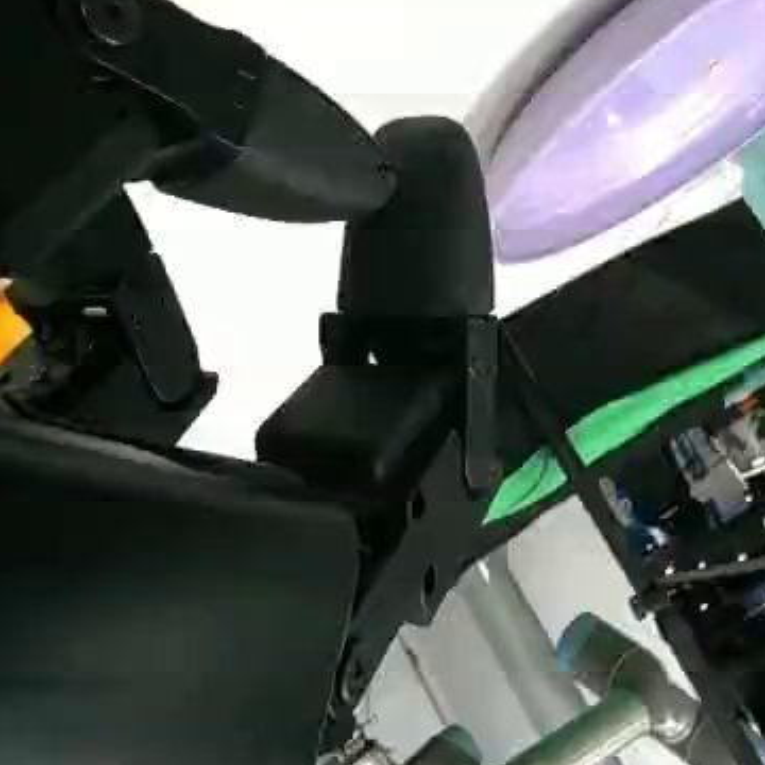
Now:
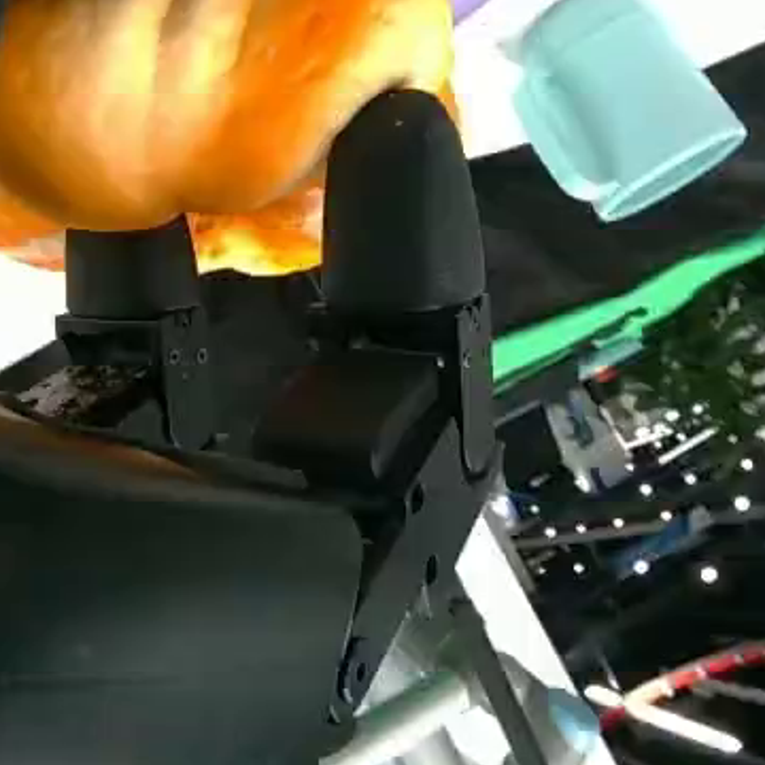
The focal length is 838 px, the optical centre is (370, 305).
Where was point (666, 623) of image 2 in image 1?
out of view
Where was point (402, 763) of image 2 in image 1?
out of view
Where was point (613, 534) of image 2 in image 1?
[737, 569]
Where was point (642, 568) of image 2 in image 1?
out of view
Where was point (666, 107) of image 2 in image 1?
out of view
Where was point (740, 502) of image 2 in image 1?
out of view
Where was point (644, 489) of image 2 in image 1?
out of view
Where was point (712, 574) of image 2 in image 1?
out of view
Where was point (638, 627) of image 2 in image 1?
out of view
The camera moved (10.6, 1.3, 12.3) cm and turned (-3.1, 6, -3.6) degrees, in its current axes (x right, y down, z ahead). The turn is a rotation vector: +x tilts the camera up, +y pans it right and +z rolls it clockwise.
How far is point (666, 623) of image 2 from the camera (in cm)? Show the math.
Match in image 1: out of view, so can't triangulate
Estimated depth ≈ 499.0 cm
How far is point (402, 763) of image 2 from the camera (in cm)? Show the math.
Match in image 1: out of view, so can't triangulate
Estimated depth ≈ 149.2 cm
